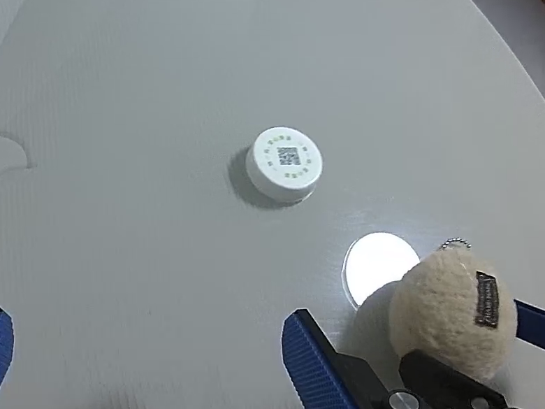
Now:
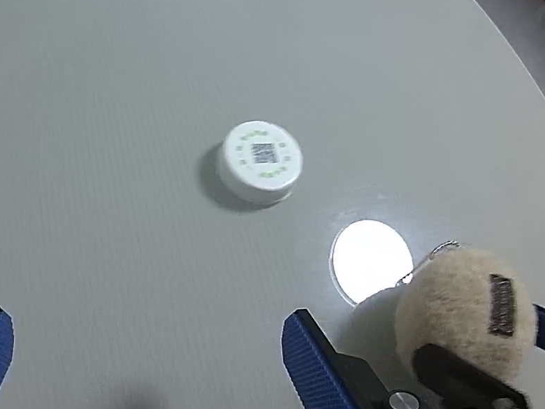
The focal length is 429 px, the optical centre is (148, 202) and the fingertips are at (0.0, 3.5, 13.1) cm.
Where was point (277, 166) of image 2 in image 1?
[300, 168]
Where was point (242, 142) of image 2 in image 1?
[268, 146]
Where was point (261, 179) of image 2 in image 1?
[285, 179]
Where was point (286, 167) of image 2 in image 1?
[308, 169]
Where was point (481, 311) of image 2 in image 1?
[468, 304]
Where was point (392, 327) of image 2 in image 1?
[386, 321]
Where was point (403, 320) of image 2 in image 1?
[396, 313]
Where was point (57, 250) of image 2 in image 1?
[96, 244]
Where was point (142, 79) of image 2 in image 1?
[174, 86]
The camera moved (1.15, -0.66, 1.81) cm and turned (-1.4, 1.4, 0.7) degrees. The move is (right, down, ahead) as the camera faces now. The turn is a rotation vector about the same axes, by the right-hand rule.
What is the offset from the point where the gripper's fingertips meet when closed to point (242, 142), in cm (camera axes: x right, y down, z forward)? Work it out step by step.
Match in image 1: (268, 146)
Lens distortion: too large to triangulate
Depth by eye ≈ 19.2 cm
Right of the camera = (x - centre x) × depth / focal length = (242 - 148) × 19.2 / 429 = 4.2 cm
Down from the camera = (y - centre y) × depth / focal length = (142 - 202) × 19.2 / 429 = -2.7 cm
From the fingertips = (right, down, depth) - fingertips = (4.2, -2.7, 19.2) - (0.0, 3.5, 13.1) = (4.2, -6.2, 6.1) cm
If I closed now, would that point be between the fingertips? no
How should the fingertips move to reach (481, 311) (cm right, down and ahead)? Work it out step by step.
Match in image 1: (468, 304)
Lens distortion: too large to triangulate
Depth by eye ≈ 12.9 cm
Right of the camera ≈ 13.3 cm
Down from the camera ≈ 4.4 cm
From the fingertips = (right, down, depth) - fingertips = (13.3, 4.4, 12.9) - (0.0, 3.5, 13.1) = (13.3, 0.9, -0.2) cm
If I closed now, would that point be between the fingertips? no
